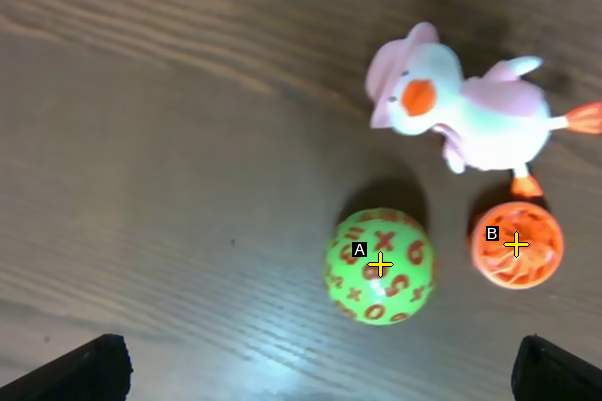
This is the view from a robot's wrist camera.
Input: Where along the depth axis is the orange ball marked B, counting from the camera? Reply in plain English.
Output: The orange ball marked B appears at a camera distance of 9.3 inches.
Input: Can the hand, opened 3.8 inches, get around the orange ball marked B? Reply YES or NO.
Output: YES.
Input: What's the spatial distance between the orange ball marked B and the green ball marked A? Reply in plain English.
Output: The segment joining the orange ball marked B and the green ball marked A has a length of 3.6 inches.
